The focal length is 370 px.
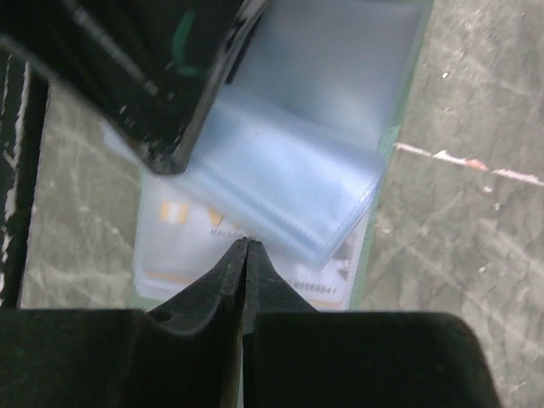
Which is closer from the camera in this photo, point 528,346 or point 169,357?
point 169,357

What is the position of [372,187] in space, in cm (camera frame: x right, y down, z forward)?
(3.7, -0.6, 13.8)

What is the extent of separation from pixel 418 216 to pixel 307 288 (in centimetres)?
5.8

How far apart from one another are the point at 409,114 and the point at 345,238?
58mm

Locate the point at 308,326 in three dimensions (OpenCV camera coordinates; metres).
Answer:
(0.003, 0.011, 0.033)

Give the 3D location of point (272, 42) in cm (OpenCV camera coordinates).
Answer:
(0.0, -6.5, 15.0)

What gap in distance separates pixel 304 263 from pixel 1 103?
14.7cm

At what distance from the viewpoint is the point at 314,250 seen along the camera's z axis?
13.9cm

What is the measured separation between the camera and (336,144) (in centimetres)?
14.0

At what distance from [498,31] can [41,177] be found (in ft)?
0.66

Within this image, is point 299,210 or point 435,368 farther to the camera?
point 299,210

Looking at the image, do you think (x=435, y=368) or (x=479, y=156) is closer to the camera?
(x=435, y=368)

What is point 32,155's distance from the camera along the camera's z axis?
0.16 metres

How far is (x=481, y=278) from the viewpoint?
0.17m

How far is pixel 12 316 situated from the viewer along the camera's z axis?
0.03 m

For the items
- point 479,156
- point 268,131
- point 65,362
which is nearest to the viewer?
point 65,362

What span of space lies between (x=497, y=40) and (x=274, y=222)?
115 millimetres

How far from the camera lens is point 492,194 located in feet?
0.53

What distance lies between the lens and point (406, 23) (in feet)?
0.49

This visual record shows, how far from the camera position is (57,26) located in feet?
0.28

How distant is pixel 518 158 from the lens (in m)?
0.16

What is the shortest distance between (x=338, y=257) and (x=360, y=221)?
0.02 meters

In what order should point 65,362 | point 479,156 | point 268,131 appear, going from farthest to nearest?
point 479,156 > point 268,131 > point 65,362
